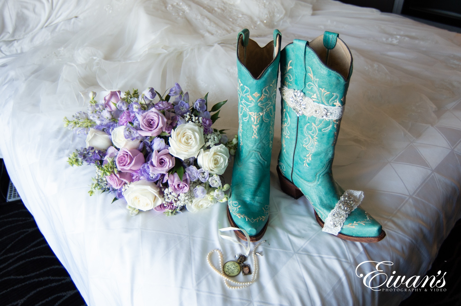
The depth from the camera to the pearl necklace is 488 millimetres.
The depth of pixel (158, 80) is 786 millimetres.
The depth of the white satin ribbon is 538 millimetres.
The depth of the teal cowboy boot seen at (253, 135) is 574 millimetres.
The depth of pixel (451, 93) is 829 millimetres.
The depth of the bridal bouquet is 560 millimetres.
